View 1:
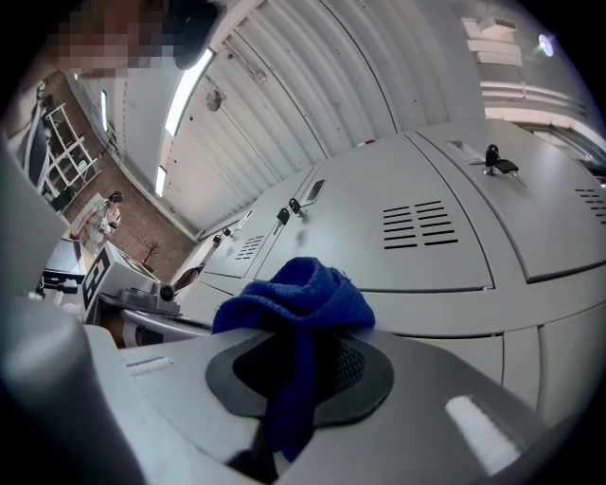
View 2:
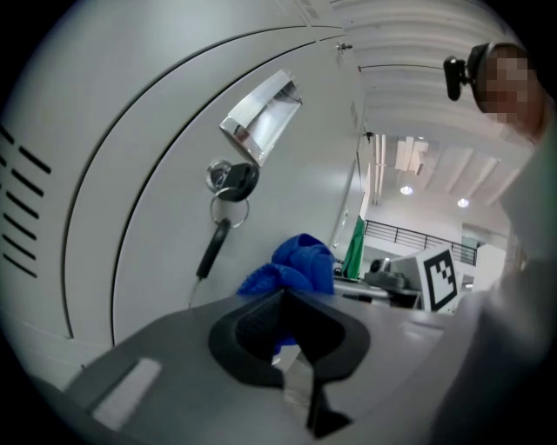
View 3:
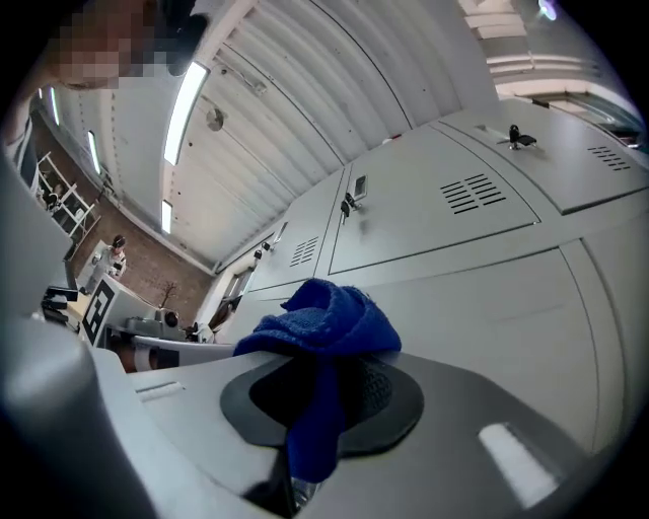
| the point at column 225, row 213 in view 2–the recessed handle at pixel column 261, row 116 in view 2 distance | 80 millimeters |
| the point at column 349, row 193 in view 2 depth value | 316 millimeters |
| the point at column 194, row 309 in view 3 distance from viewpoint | 3375 millimeters |
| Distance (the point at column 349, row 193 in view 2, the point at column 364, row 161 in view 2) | 243 millimeters |
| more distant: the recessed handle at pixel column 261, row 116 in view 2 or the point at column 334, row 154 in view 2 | the point at column 334, row 154 in view 2 |
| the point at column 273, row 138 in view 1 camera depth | 1367 millimeters |
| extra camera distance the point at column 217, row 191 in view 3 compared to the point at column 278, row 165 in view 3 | 376 millimeters |
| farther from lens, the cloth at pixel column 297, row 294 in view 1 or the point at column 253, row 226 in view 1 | the point at column 253, row 226 in view 1 |
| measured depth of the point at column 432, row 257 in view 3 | 135 millimeters |
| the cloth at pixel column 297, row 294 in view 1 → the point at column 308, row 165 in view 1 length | 1711 millimeters |
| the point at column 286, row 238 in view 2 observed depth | 149 millimeters |
